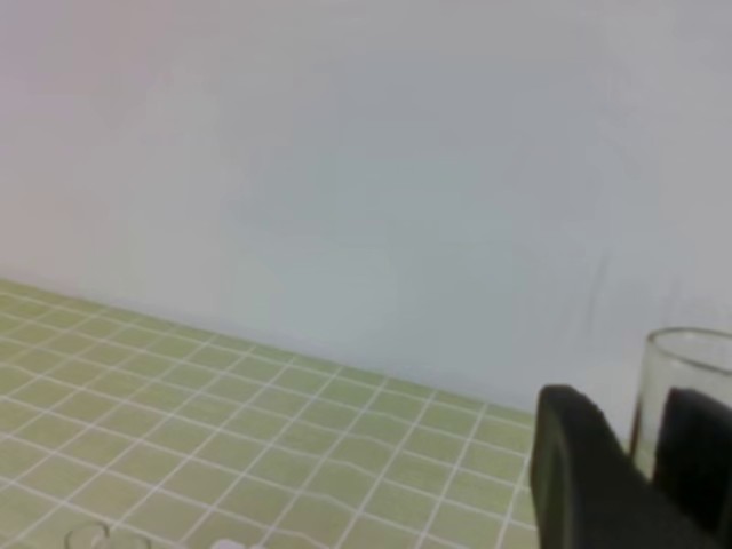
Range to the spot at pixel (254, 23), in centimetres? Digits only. 59.8
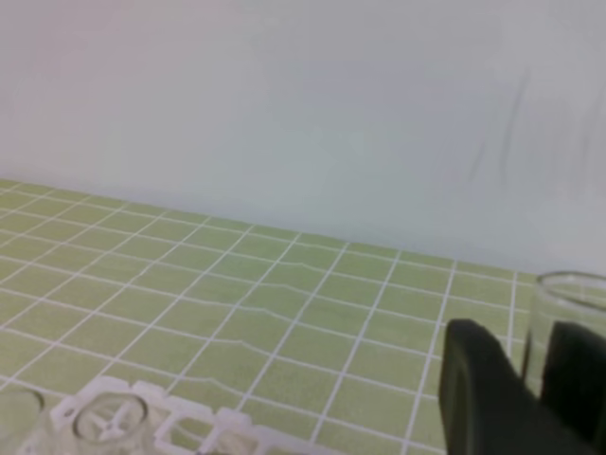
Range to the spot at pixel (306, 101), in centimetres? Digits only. 50.3
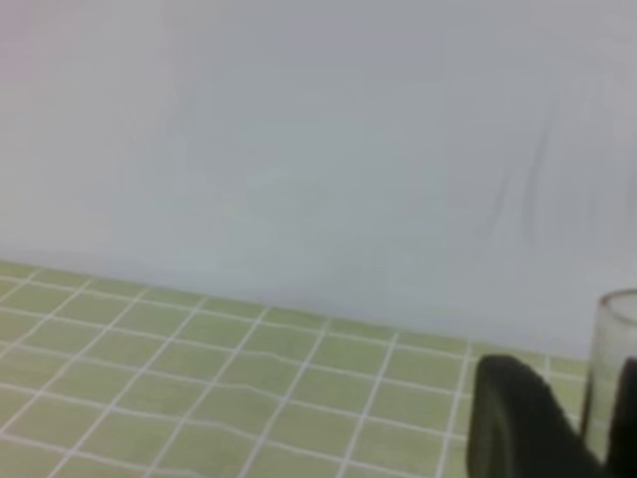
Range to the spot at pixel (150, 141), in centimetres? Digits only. 55.9
